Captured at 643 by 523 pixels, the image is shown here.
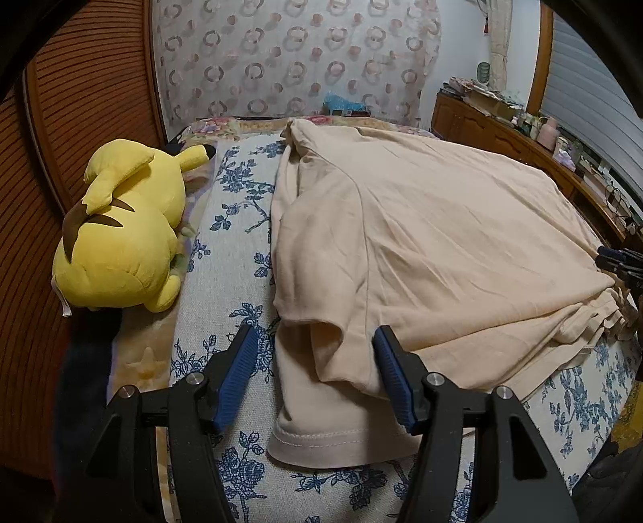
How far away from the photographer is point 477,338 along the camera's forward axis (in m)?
0.110

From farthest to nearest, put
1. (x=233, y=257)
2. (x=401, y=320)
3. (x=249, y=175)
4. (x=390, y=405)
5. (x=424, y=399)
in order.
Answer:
(x=249, y=175) > (x=233, y=257) > (x=401, y=320) > (x=390, y=405) > (x=424, y=399)

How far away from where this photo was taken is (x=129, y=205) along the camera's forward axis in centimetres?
33.7

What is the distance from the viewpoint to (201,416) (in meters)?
0.061

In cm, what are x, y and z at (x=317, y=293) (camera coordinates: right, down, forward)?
(0.1, 0.9, 10.2)

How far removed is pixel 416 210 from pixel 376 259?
0.236 ft

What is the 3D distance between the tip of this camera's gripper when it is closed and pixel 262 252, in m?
0.065

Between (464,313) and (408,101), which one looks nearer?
(464,313)

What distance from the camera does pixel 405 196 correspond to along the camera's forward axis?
7.50 inches

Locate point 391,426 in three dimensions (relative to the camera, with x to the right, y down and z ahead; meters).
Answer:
(0.033, 0.067, 0.088)

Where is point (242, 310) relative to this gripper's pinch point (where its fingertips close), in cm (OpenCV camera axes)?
(-3.9, -1.3, 0.1)

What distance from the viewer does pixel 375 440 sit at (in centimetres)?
8.5

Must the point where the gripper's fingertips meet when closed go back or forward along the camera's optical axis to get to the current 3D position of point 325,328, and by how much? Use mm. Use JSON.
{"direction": "back", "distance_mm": 29}

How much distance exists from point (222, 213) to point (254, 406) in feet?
0.471

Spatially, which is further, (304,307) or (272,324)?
(272,324)

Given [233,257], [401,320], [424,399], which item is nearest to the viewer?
[424,399]

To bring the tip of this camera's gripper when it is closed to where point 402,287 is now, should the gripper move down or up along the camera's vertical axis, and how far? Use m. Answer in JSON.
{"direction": "up", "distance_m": 0.026}

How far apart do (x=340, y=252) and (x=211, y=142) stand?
104.5 centimetres

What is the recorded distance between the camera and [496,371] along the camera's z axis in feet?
0.318

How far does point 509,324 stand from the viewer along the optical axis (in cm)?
11.4

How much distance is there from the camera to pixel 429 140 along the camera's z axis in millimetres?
302

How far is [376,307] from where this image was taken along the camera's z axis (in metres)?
0.122

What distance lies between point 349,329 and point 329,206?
73mm

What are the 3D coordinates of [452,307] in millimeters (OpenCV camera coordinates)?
(77, 20, 123)

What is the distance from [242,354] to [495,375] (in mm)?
126

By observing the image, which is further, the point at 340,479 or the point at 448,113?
the point at 448,113
